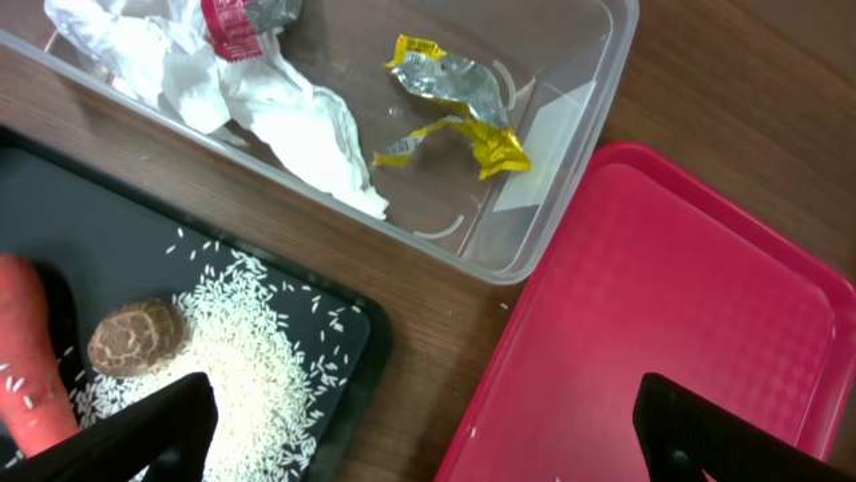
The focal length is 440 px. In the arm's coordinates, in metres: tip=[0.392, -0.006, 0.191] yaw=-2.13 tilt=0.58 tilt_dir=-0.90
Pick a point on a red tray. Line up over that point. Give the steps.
Red tray: pixel (673, 292)
Spot straight below the gripper: (361, 318)
Gap right in the image ≈ 0.247 m
Gap up in the image ≈ 0.019 m
Image right, in the arm's axes = (cos(yaw), sin(yaw)) = (cos(-2.13), sin(-2.13)) = (-0.531, -0.848)
Image up, in the arm's axes = (-sin(yaw), cos(yaw)) = (0.848, -0.531)
Move = gap right × image right + gap up × image up = 0.247 × (-0.531, -0.848) + 0.019 × (0.848, -0.531) = (-0.115, -0.220) m
New position = tip + move = (0.392, -0.006) + (-0.115, -0.220) = (0.277, -0.226) m
Length of the move = √((-0.115)² + (-0.220)²) = 0.248 m
Lined up before the move (within 0.02 m)? 0.248 ≥ 0.02, so no
